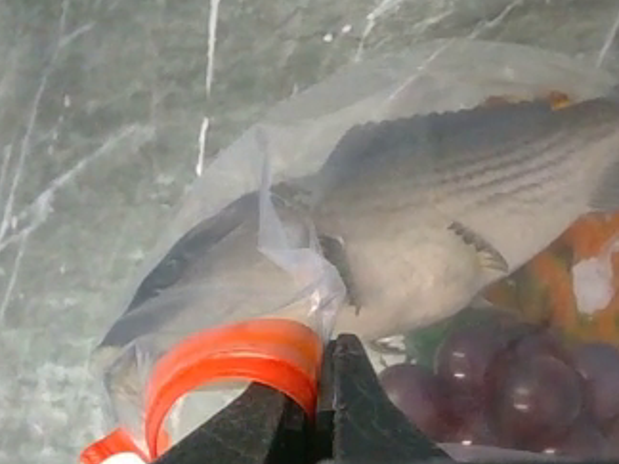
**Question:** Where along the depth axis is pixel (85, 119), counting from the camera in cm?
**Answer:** 48.3 centimeters

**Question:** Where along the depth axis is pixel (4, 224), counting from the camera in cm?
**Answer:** 51.6 centimeters

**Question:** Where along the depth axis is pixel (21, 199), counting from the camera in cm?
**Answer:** 50.9 centimeters

